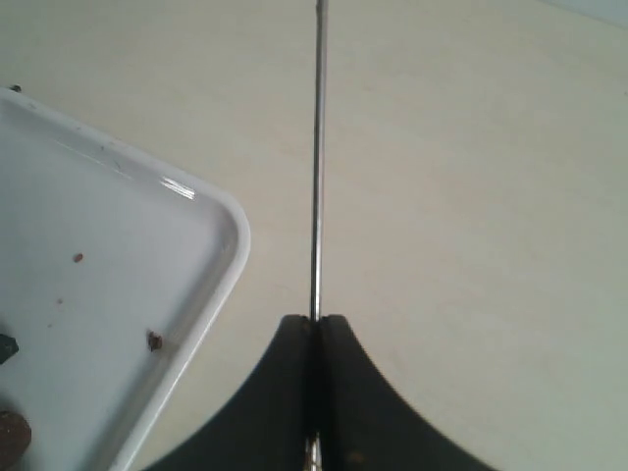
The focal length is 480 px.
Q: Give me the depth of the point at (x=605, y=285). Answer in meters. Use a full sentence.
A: Seen from the camera, the point at (x=605, y=285) lies at a depth of 0.229 m.
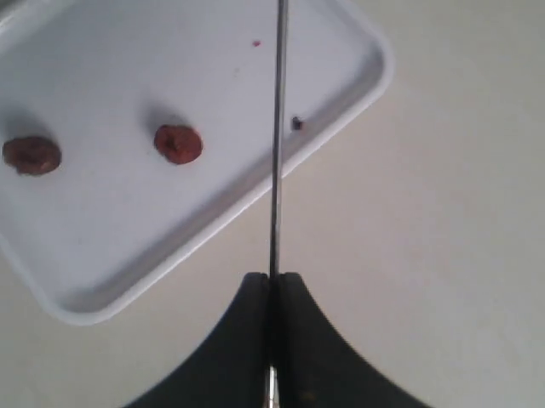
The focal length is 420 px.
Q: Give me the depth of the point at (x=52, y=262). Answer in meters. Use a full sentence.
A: Seen from the camera, the point at (x=52, y=262) lies at a depth of 0.245 m.
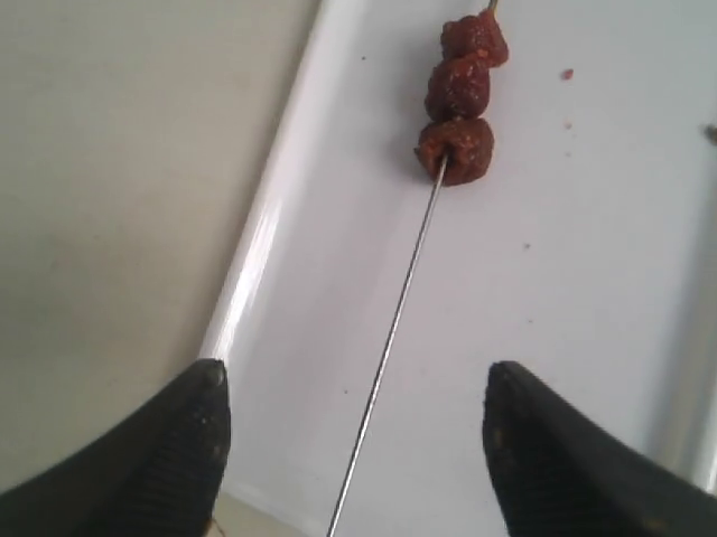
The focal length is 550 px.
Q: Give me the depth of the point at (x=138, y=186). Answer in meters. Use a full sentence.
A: Seen from the camera, the point at (x=138, y=186) lies at a depth of 0.296 m.
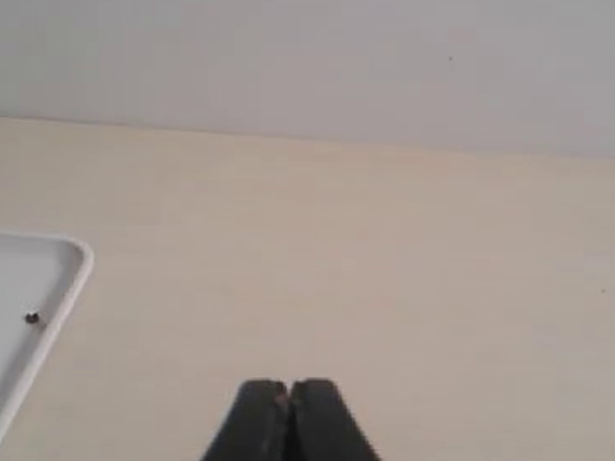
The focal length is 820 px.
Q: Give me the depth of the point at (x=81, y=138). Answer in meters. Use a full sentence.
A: Seen from the camera, the point at (x=81, y=138) lies at a depth of 0.663 m.
